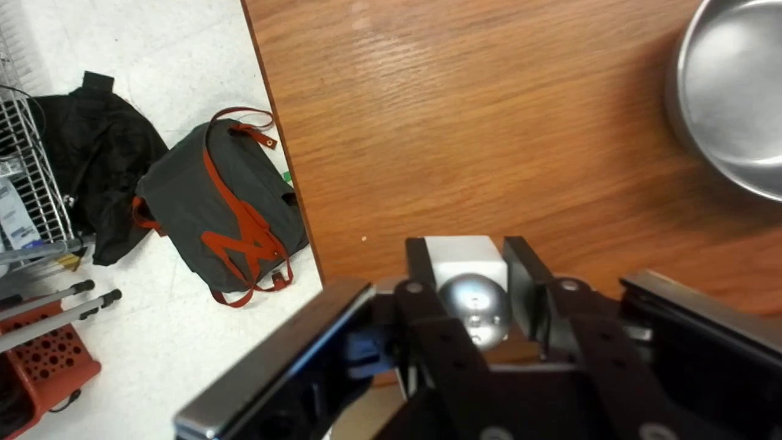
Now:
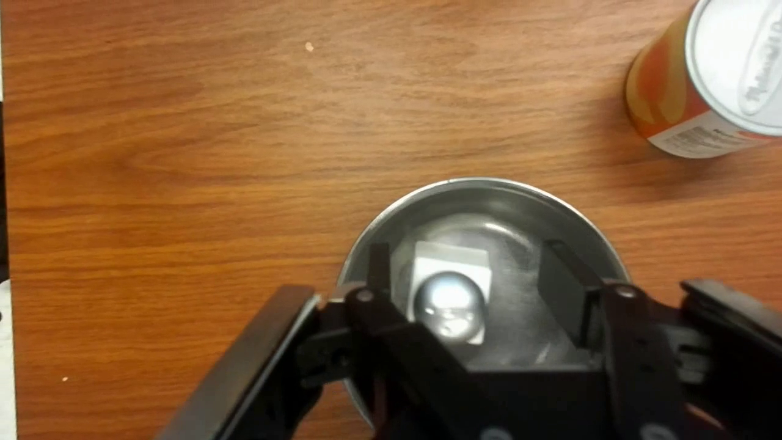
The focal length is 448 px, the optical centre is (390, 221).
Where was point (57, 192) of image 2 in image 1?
[317, 74]
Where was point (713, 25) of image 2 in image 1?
out of view
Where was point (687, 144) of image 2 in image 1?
out of view
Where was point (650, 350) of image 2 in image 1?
on the gripper
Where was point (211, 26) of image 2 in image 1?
out of view
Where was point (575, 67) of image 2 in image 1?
out of view
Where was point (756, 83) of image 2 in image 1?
out of view
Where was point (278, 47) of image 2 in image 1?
out of view
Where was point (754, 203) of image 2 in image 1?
out of view
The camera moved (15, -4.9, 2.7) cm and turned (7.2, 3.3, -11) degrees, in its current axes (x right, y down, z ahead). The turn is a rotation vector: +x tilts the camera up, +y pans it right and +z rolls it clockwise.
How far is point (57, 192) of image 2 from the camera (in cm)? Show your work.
In image 1: (317, 74)
Lens distortion: small
Corrected for the turn = (317, 74) rotated by (-7.2, -3.3, 11) degrees = (317, 120)
Shift in x = 317 - 57 = 260 px
Pixels from centre = 317 - 390 = -73 px
Depth = (focal length × move right - pixels from centre × move ahead) / shift = (448 × 15 - (-73) × 2.7) / 260 = (6720 - (-197.1)) / 260 = 6917.1 / 260 = 26.6 cm
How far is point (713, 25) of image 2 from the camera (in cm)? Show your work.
In image 1: out of view, so can't triangulate
Depth ≈ 17.3 cm
